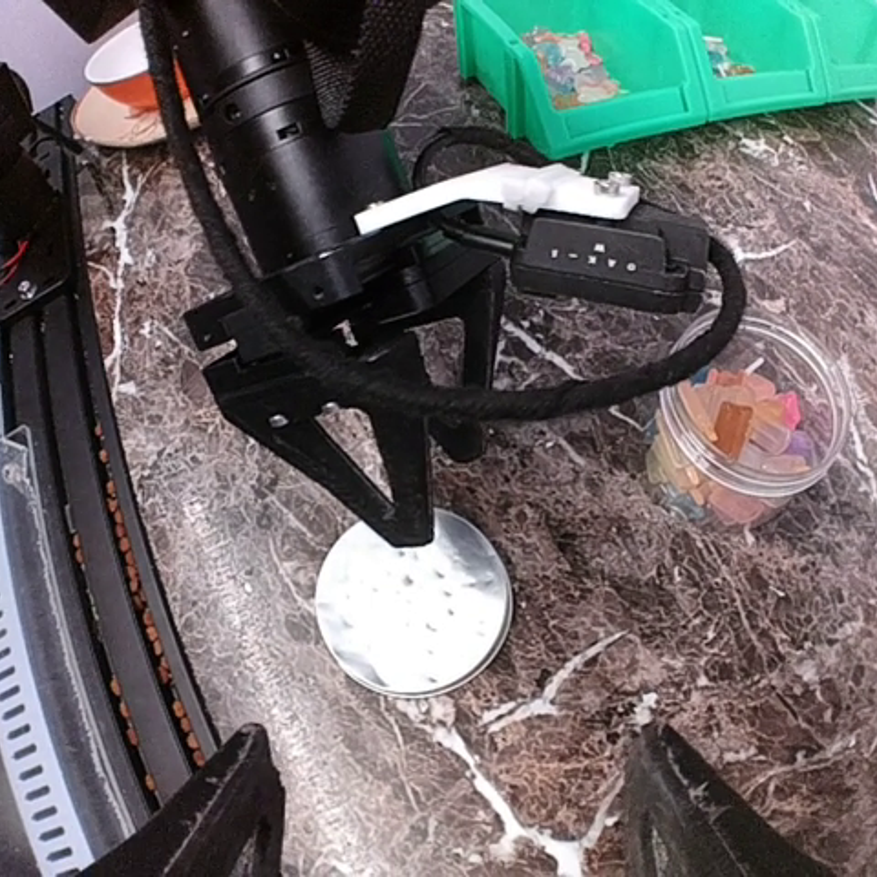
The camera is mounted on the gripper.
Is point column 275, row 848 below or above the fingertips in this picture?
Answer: below
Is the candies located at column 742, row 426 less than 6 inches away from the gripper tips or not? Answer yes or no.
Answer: no
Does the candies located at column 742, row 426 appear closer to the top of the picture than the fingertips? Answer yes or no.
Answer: yes
